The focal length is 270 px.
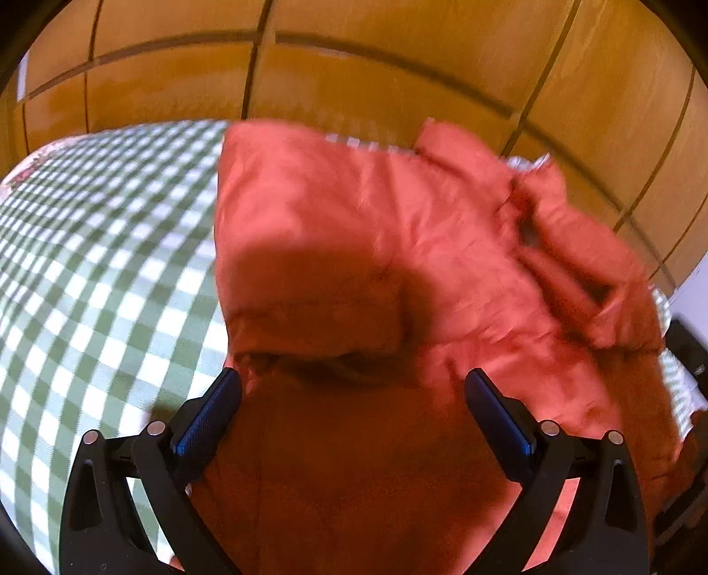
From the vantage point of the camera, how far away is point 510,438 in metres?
0.067

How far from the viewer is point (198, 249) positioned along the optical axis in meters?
0.151

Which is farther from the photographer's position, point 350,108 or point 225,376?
point 350,108

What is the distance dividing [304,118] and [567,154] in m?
0.411

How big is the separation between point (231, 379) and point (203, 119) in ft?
1.289

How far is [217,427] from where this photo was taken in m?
0.078

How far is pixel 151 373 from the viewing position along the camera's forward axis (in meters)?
0.097

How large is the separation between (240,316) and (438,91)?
37.0 cm

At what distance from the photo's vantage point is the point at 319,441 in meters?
0.098

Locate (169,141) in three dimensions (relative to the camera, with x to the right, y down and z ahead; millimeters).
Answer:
(-216, -178, 228)

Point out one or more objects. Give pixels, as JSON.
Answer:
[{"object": "red shirt", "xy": [376, 247]}, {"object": "green-and-white checked cloth", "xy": [101, 274]}]

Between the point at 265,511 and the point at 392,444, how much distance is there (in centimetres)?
6.0

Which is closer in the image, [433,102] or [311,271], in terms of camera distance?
[311,271]

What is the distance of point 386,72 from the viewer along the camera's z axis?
0.268 m

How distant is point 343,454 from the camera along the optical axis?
0.096m

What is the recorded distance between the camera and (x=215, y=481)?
0.075 m

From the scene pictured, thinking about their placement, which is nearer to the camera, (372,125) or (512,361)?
(512,361)

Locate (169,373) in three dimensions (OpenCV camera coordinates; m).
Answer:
(-0.085, 0.037, 0.101)
